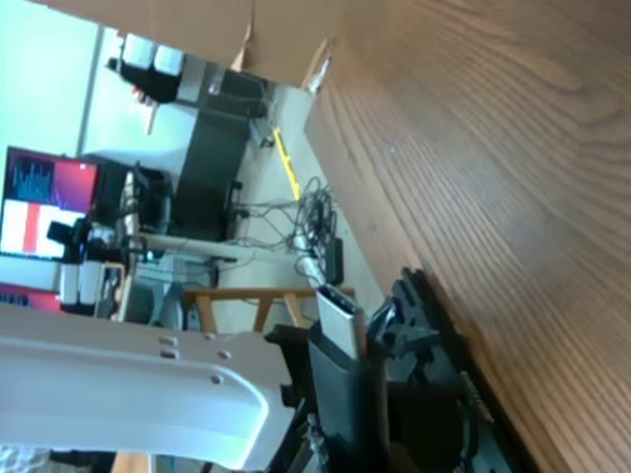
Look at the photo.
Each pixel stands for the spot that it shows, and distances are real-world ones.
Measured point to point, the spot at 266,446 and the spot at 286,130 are 3.2m apart.
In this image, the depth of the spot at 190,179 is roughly 3.8m.
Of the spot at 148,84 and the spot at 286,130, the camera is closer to the spot at 148,84.
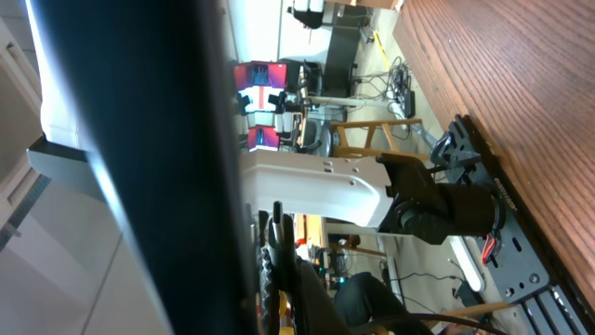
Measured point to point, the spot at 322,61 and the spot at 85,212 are 3.2m apart.
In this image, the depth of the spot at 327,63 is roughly 3.6m.
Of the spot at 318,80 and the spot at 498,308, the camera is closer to the spot at 498,308.
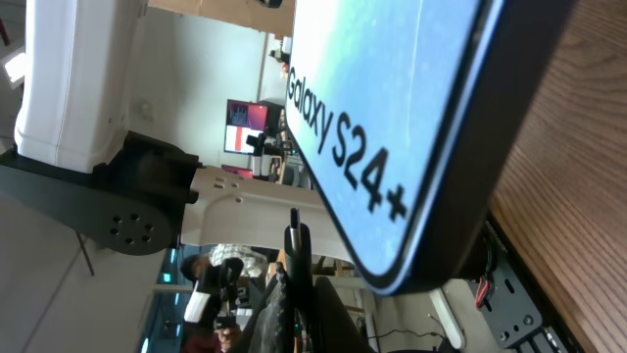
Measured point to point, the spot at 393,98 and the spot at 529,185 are 0.4m apart.
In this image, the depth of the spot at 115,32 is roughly 0.2m.
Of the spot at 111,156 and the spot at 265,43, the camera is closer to the spot at 111,156.
